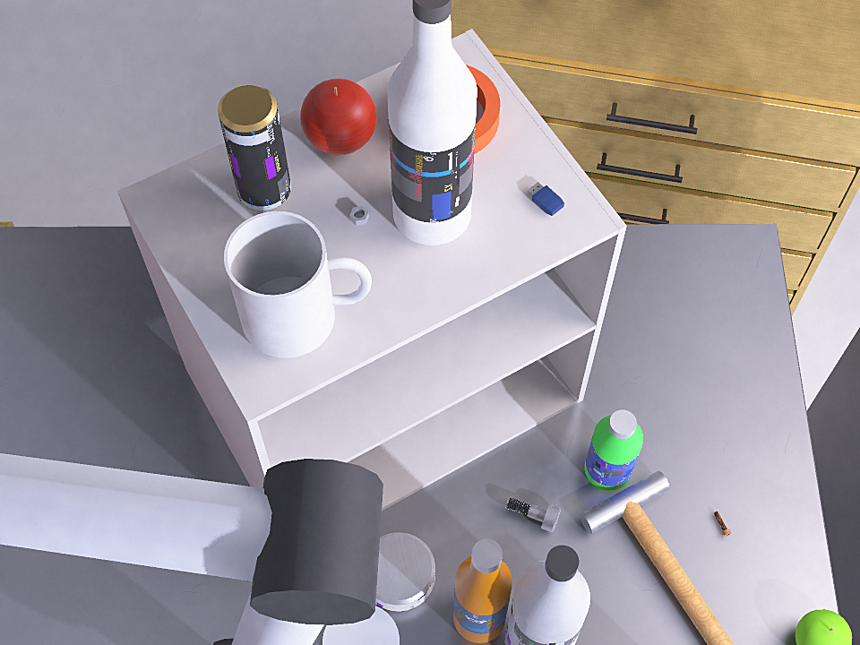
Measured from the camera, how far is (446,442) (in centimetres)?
153.0

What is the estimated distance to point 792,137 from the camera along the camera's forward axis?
2119 millimetres

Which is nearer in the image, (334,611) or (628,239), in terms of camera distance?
(334,611)

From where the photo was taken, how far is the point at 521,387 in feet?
5.14

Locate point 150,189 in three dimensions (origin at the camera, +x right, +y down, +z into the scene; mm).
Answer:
(-275, -131, 1237)

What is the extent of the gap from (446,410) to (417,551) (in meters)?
0.19

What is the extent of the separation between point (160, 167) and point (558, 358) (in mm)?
1575

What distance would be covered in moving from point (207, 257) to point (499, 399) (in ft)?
1.61

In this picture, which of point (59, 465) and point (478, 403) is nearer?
point (59, 465)

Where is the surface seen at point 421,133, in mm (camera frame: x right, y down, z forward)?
(-7, -158, 1053)

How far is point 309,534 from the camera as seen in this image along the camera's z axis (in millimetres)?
771

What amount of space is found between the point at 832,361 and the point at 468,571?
1573mm

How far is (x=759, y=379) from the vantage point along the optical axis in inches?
62.21

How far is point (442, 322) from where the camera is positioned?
1.17 meters

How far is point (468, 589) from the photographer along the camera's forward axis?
1290 millimetres

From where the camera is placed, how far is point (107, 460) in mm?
1530

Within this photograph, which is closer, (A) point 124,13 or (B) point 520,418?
(B) point 520,418
